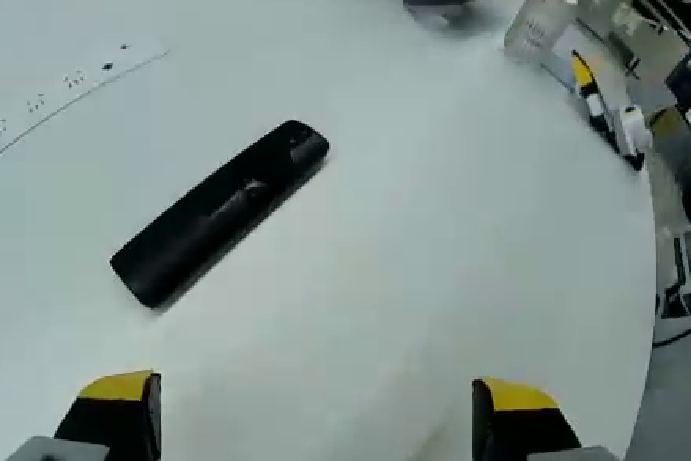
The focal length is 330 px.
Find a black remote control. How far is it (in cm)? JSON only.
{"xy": [221, 214], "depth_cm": 17.4}
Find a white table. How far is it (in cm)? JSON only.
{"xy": [428, 219], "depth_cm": 21.8}
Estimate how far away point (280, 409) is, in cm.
14.1
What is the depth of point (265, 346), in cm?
15.5
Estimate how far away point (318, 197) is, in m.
0.21
